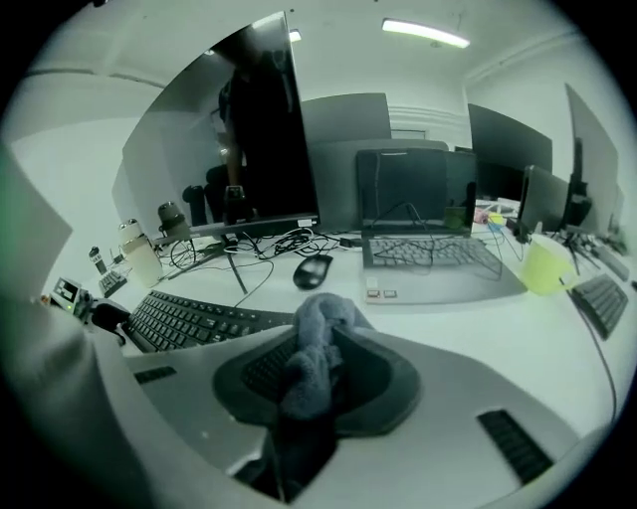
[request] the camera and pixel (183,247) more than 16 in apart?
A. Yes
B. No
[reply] A. Yes
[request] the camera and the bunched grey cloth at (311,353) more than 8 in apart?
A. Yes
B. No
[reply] B. No
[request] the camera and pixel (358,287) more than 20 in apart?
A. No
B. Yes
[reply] A. No
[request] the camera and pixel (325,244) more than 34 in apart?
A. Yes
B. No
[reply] B. No
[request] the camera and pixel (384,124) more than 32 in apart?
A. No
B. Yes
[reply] A. No
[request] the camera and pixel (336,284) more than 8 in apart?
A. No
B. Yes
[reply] B. Yes
